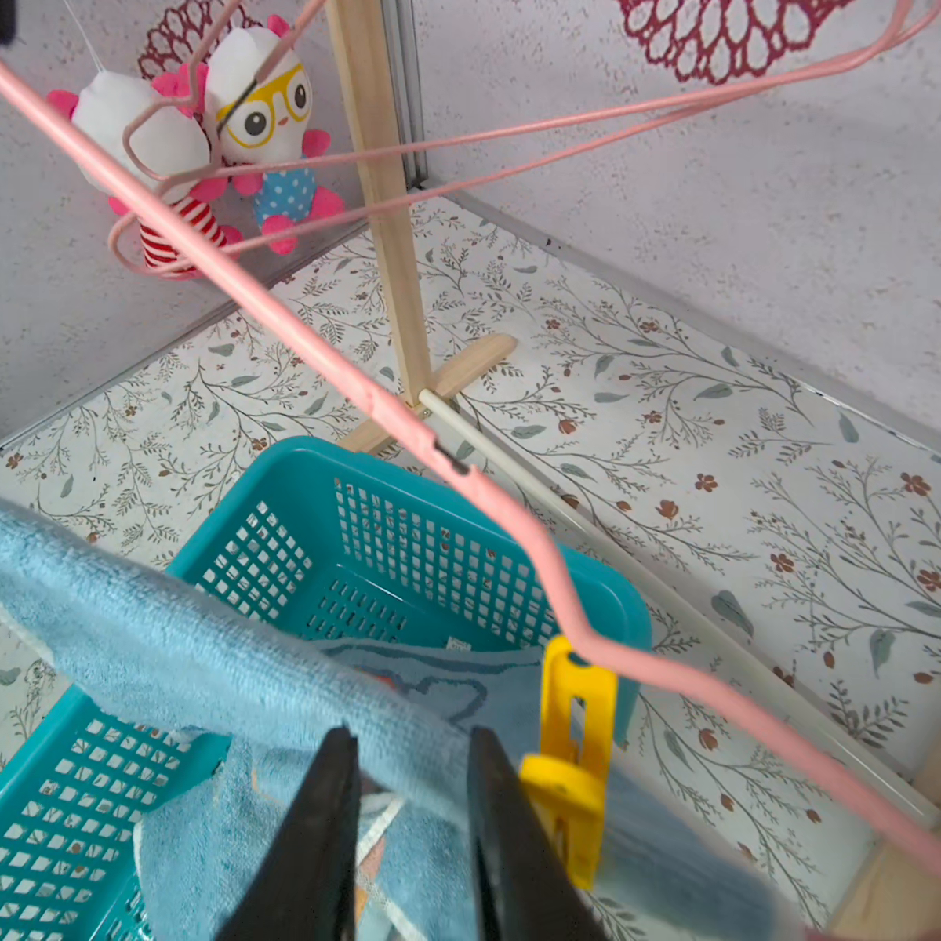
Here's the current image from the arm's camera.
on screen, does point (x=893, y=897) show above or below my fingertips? below
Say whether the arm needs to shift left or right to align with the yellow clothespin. right
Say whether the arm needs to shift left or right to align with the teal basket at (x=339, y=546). left
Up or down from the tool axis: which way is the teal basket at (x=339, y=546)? down
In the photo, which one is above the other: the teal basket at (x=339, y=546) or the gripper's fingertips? the teal basket at (x=339, y=546)
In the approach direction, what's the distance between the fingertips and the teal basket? 28.4 cm
